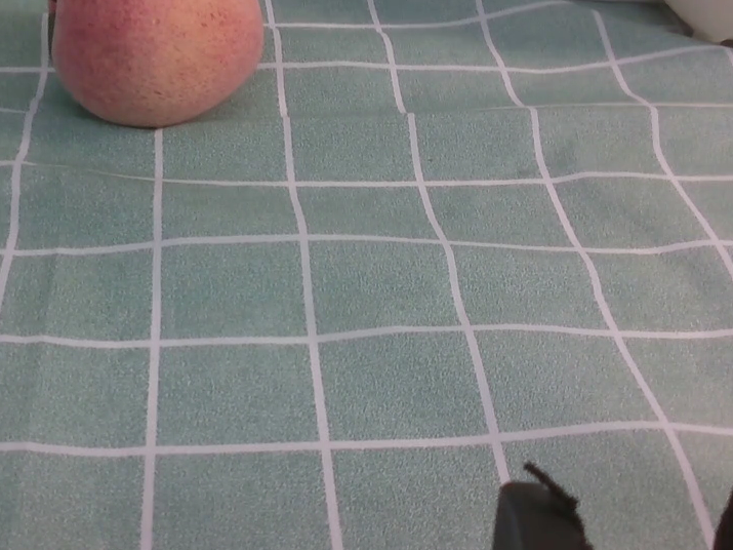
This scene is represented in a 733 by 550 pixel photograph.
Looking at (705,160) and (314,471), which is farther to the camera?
(705,160)

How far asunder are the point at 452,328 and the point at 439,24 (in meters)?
0.195

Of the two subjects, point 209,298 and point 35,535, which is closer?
point 35,535

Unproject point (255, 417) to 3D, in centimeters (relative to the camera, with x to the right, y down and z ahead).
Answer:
(-3.1, 3.9, 25.3)

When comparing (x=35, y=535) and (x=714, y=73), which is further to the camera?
(x=714, y=73)

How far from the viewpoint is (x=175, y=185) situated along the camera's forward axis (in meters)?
0.321

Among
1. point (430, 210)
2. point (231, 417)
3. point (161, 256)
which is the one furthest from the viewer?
point (430, 210)

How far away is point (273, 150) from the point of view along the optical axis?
34.5 cm

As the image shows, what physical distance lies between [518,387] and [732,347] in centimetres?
7.8

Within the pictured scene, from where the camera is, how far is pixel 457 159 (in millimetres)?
359

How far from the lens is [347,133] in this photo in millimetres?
360

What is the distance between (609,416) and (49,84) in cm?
23.9

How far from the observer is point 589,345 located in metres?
0.297

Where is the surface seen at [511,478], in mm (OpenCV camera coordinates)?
(39, 55, 253)

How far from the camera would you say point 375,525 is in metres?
0.235

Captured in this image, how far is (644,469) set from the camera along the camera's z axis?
26.3 cm

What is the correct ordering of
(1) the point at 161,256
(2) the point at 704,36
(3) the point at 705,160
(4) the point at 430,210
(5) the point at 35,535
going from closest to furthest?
(5) the point at 35,535 < (1) the point at 161,256 < (4) the point at 430,210 < (3) the point at 705,160 < (2) the point at 704,36

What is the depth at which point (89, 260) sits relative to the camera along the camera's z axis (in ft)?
0.942

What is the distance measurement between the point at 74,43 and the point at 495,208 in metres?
0.158

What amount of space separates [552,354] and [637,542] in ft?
0.213

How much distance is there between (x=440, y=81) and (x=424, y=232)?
3.98 inches

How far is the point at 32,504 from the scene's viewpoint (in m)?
0.222

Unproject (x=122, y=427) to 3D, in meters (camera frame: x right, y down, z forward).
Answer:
(-0.066, 0.041, 0.243)
